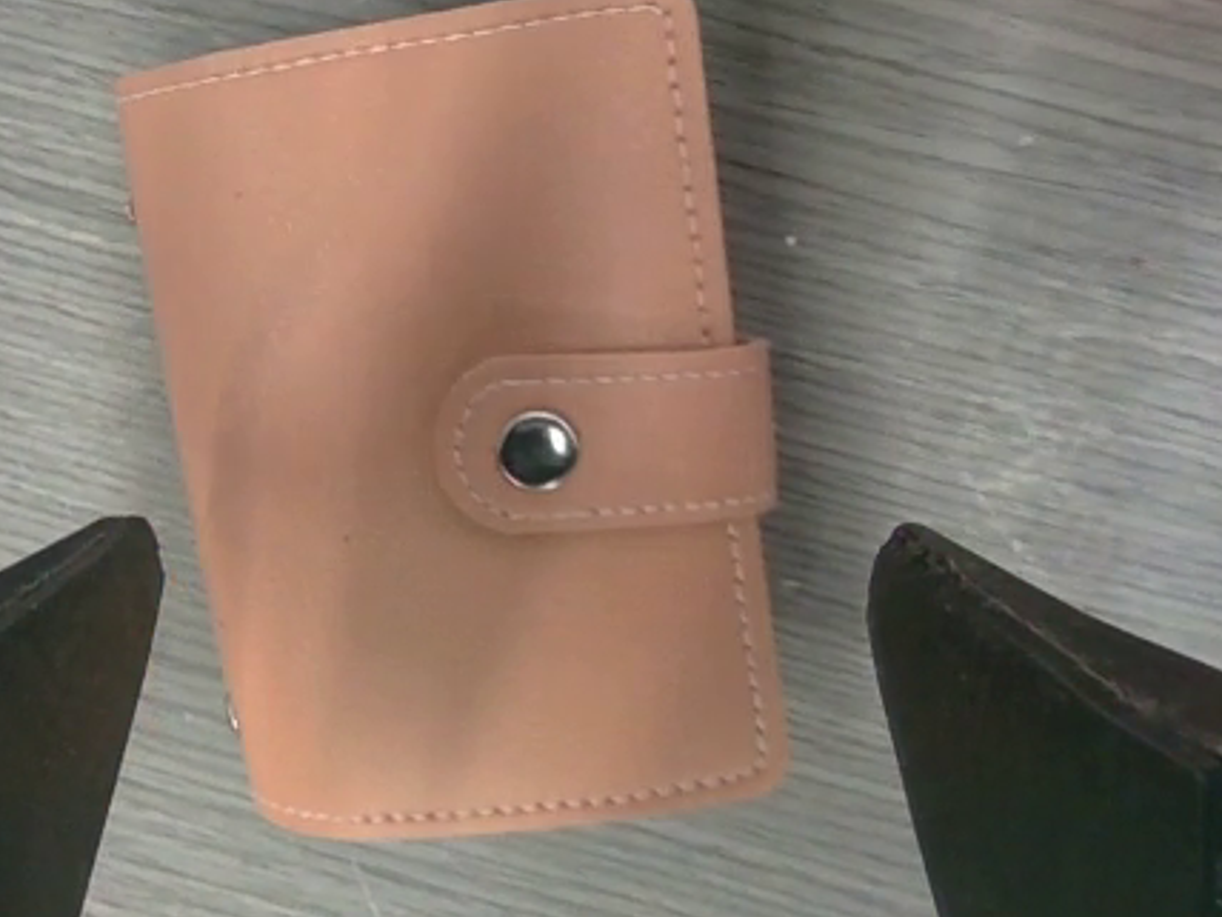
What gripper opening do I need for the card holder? ~75 mm
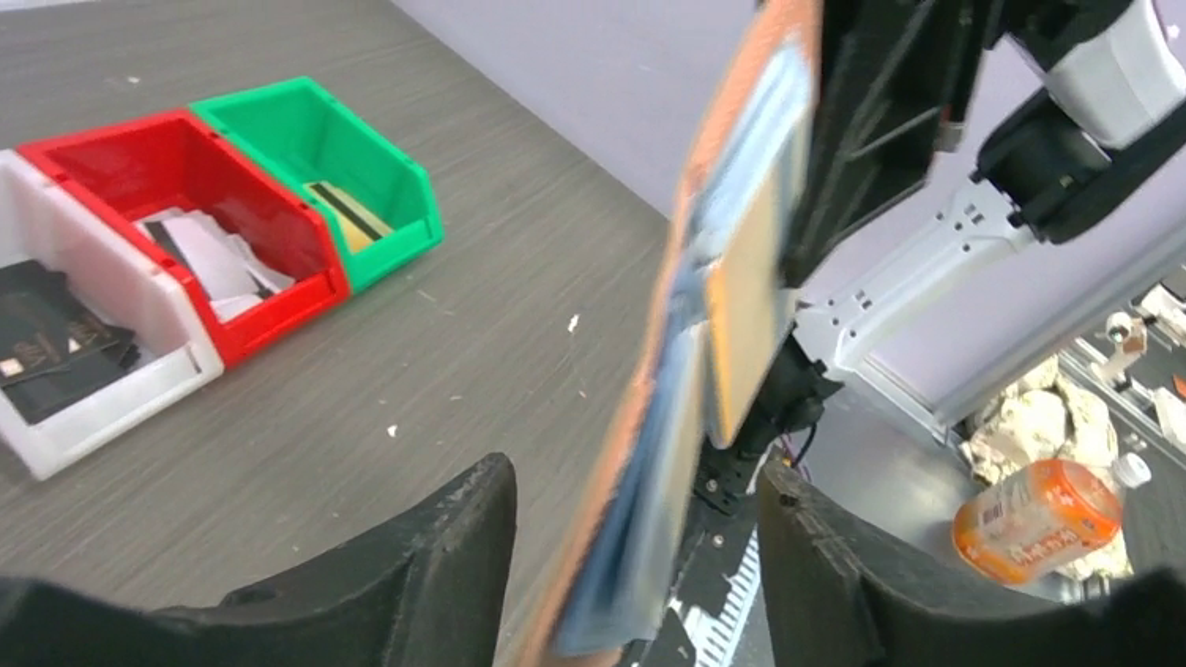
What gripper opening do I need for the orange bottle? ~104 mm
